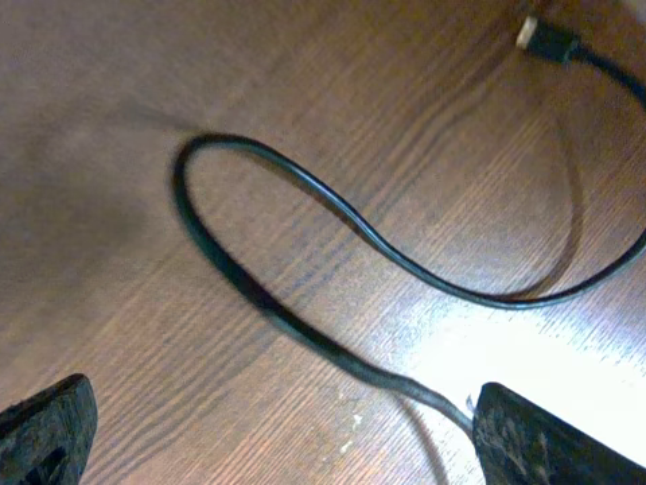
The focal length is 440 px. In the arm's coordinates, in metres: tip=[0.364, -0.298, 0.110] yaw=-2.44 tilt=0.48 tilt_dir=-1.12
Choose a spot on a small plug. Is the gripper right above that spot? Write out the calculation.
Small plug: at (544, 39)
Going straight down, the gripper lands at: (257, 321)
Offset right in the image ≈ 0.151 m
Offset up in the image ≈ 0.147 m
Image right, in the arm's axes = (cos(yaw), sin(yaw)) = (cos(-2.44), sin(-2.44)) = (-0.764, -0.645)
Image up, in the arm's axes = (-sin(yaw), cos(yaw)) = (0.645, -0.764)
Move = offset right × image right + offset up × image up = 0.151 × (-0.764, -0.645) + 0.147 × (0.645, -0.764) = (-0.021, -0.210) m
Target = tip + move = (0.364, -0.298) + (-0.021, -0.210) = (0.343, -0.508) m
Distance to move = √((-0.021)² + (-0.210)²) = 0.211 m
Lined up (within 0.02 m)? 0.211 ≥ 0.02, so no
